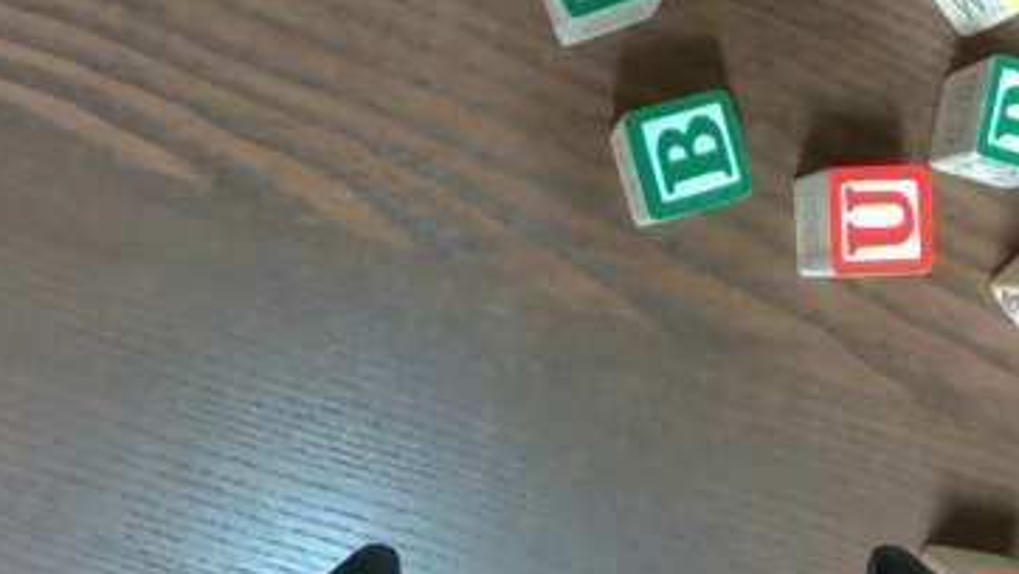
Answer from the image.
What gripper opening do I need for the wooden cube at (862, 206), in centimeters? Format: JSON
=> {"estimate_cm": 3.9}
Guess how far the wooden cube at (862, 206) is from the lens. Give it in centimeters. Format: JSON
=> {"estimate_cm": 25.3}
